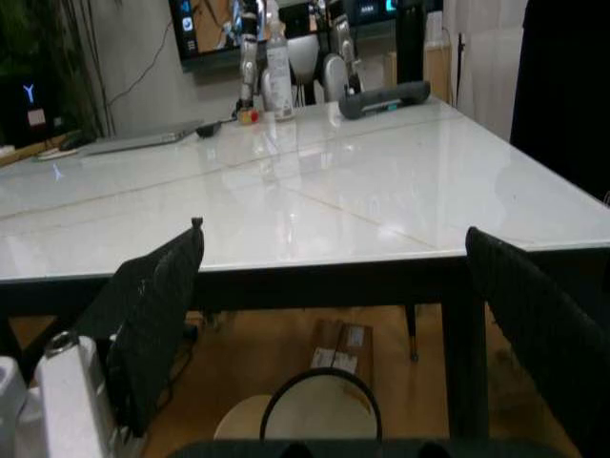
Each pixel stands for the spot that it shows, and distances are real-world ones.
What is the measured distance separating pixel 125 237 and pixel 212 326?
122.8cm

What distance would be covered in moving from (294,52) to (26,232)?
0.887 metres

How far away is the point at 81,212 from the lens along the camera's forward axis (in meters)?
0.473

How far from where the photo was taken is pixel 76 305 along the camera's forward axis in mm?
335

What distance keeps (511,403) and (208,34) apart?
8.396ft

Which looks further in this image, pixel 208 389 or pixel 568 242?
pixel 208 389

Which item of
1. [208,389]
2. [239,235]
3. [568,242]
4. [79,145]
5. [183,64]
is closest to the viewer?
[568,242]

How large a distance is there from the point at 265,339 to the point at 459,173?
3.938 feet

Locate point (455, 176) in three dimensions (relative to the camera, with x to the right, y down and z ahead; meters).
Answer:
(0.181, -0.046, 0.364)

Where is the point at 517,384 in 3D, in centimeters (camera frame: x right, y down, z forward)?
(73.5, 40.0, 104.4)

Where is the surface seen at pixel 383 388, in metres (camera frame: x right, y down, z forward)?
(0.299, 0.445, 1.136)

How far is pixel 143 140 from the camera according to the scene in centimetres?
82.4

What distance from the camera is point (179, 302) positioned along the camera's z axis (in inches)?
3.85

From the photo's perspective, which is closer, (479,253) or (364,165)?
(479,253)

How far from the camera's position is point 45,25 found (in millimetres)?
2281

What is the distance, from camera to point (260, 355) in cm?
135.3

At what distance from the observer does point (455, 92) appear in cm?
206.6

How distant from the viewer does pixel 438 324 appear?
4.393ft

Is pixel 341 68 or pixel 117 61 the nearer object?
pixel 341 68

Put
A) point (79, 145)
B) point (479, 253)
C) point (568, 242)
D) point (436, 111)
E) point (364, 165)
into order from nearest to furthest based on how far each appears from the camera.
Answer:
1. point (479, 253)
2. point (568, 242)
3. point (364, 165)
4. point (436, 111)
5. point (79, 145)

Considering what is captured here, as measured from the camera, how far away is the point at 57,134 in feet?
5.705

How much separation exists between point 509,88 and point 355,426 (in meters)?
1.421

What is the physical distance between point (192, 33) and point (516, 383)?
2634 millimetres
